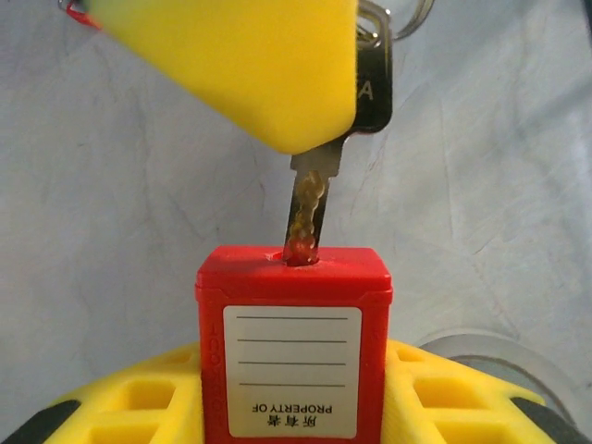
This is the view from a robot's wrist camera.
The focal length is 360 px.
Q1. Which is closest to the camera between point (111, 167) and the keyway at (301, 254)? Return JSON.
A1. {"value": "keyway at (301, 254)"}

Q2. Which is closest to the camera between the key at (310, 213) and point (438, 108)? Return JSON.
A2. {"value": "key at (310, 213)"}

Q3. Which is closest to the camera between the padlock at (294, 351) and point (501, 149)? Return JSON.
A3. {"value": "padlock at (294, 351)"}

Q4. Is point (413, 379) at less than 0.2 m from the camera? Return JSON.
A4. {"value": true}

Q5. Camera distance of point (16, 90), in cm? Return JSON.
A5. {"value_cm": 47.7}

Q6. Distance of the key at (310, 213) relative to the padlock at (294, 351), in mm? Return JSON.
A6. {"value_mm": 27}

